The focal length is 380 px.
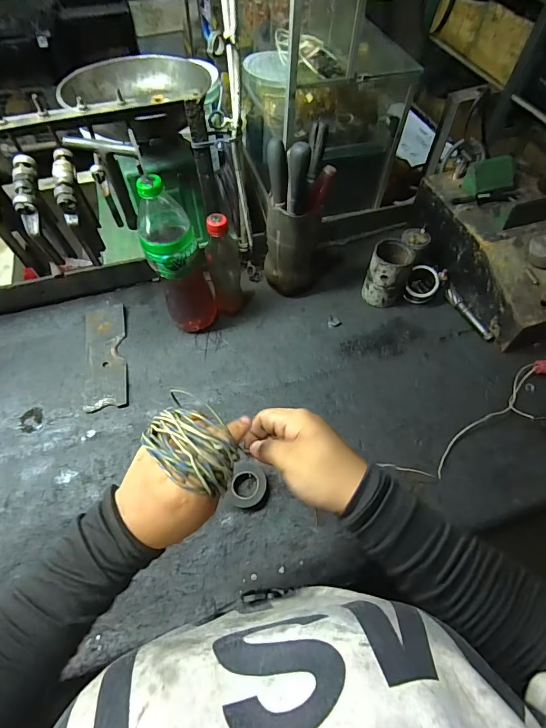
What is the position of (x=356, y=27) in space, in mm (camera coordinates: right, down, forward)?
(120, -483, 539)

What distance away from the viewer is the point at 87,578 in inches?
10.85

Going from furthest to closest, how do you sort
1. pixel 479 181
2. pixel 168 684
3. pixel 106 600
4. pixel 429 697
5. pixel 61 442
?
1. pixel 479 181
2. pixel 61 442
3. pixel 106 600
4. pixel 168 684
5. pixel 429 697

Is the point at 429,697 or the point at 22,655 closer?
the point at 429,697

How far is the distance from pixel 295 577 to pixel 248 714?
30.8 cm

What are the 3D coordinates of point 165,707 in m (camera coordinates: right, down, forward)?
(-0.056, 0.178, 0.195)

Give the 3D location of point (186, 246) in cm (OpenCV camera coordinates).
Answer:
(-12.0, -16.4, 52.2)

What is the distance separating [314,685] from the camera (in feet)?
0.664

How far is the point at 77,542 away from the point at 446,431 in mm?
509

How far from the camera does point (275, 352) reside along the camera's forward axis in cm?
65.7

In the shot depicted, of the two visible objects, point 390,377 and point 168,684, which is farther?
point 390,377

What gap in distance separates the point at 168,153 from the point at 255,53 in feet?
1.320

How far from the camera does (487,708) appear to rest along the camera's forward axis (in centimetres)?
18.4

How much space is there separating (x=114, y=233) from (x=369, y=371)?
25.44 inches

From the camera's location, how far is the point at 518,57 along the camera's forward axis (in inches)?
56.57

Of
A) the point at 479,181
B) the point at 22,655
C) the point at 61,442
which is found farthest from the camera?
the point at 479,181

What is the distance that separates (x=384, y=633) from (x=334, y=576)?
0.288 meters

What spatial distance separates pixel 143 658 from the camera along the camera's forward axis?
225 millimetres

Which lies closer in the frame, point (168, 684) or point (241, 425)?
point (168, 684)

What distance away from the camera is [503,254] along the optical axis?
2.049 ft

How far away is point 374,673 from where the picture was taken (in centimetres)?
19.7

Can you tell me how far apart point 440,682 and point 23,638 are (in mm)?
266

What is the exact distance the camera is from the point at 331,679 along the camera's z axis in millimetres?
202
